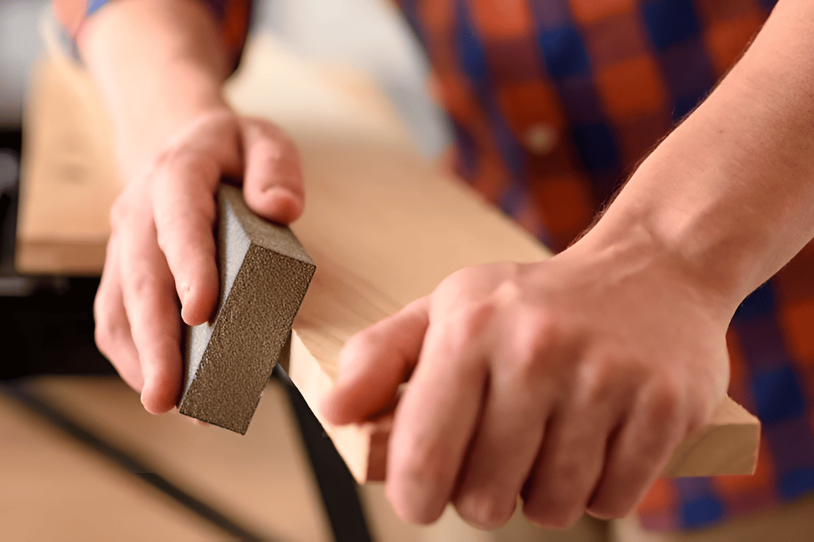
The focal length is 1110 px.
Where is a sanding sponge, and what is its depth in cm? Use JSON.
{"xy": [244, 316], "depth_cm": 40.3}
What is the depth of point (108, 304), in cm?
50.2
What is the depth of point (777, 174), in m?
0.393
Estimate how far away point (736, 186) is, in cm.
39.1
